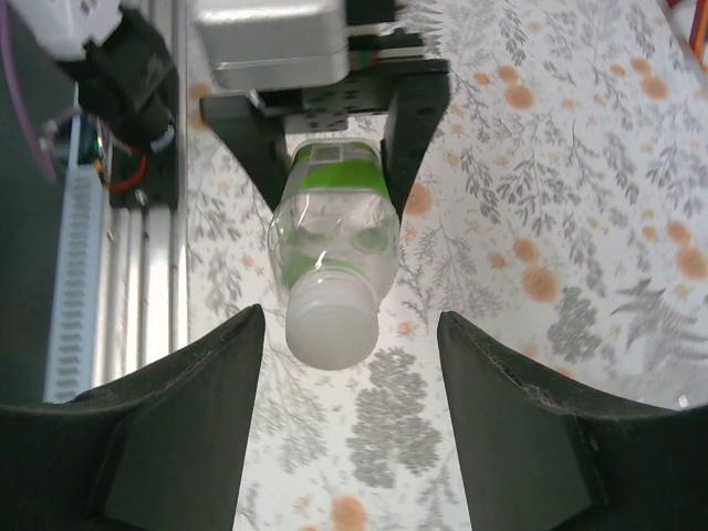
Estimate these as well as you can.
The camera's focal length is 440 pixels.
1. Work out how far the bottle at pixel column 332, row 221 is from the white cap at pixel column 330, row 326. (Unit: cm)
5.1
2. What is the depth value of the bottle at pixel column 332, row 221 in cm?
18.0
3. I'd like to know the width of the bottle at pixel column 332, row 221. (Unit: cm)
5.6
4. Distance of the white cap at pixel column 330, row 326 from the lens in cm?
14.6
